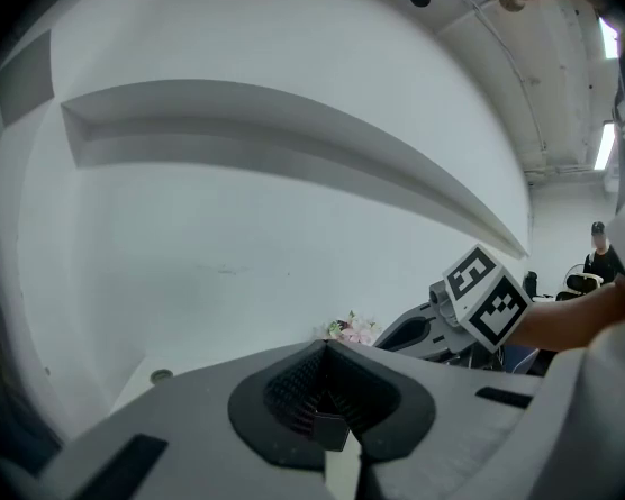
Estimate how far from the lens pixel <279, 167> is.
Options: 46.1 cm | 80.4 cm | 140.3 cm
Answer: 46.1 cm
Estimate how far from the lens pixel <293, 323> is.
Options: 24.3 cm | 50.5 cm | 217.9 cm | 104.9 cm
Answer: 50.5 cm
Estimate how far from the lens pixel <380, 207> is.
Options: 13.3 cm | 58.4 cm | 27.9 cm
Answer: 58.4 cm
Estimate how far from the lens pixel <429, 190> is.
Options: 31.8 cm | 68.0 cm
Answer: 68.0 cm
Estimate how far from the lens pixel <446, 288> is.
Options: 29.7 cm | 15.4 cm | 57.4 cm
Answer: 15.4 cm
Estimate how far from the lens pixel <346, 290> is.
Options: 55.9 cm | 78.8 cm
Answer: 55.9 cm
